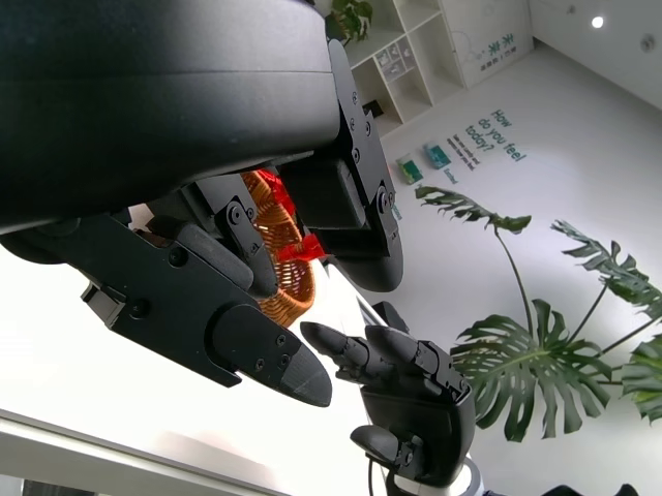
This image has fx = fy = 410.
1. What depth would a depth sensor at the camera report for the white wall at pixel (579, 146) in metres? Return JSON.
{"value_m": 2.98}
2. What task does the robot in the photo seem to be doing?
It seems to be handling a woven item with red trim on a white table.
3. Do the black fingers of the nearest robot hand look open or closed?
The nearest hand's fingers look at least partly open, with a gap between them.
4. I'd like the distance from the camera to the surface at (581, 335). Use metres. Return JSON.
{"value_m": 2.35}
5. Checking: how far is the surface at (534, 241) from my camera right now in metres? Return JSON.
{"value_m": 2.80}
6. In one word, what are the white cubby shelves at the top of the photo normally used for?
Storage
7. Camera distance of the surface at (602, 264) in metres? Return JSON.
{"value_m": 1.96}
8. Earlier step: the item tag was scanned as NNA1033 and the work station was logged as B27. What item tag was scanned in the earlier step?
NNA1033
